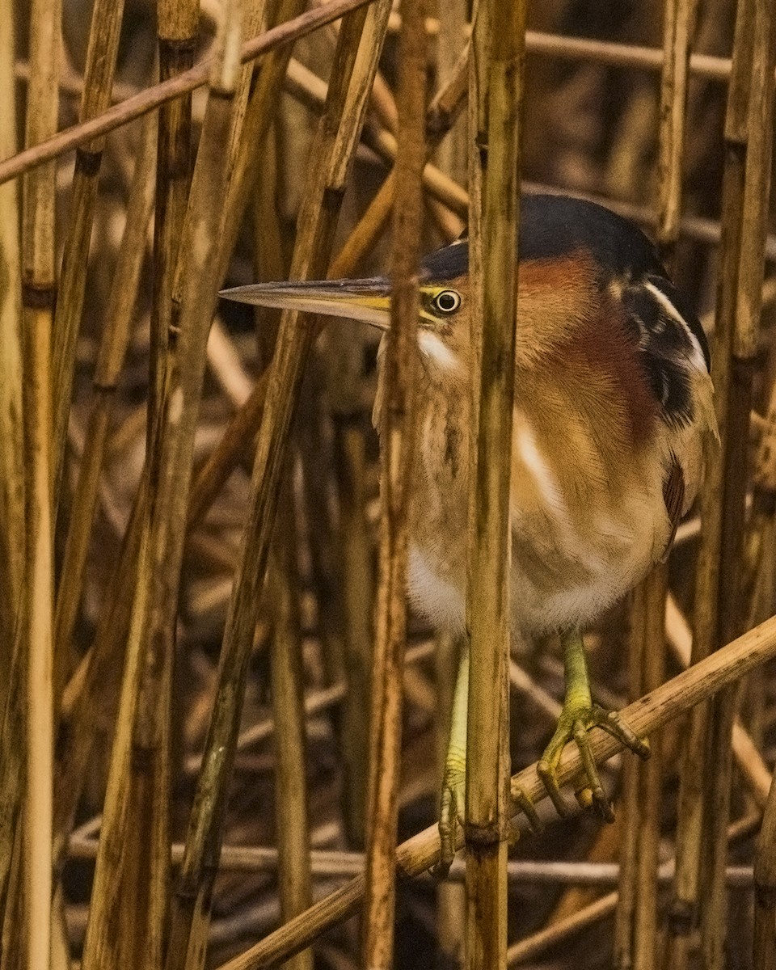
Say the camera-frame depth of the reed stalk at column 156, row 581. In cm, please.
The reed stalk at column 156, row 581 sits about 44 centimetres away.
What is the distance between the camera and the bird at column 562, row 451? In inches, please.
The bird at column 562, row 451 sits about 22 inches away.
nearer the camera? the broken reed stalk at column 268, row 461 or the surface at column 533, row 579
Going with the broken reed stalk at column 268, row 461.
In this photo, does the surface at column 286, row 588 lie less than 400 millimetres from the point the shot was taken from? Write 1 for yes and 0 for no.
0
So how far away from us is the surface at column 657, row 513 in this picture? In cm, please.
58 centimetres or so.
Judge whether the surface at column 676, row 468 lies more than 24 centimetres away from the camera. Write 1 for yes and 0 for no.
1
